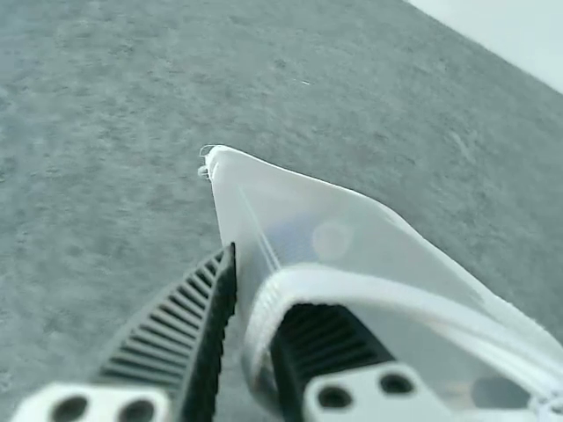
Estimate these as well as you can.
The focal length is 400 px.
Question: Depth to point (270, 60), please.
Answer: 32.2 centimeters, roughly.

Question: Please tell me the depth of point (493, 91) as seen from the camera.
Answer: Maybe 35.2 centimeters.

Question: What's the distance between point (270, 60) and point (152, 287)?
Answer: About 19.8 centimeters apart.

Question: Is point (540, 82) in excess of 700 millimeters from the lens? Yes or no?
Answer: no

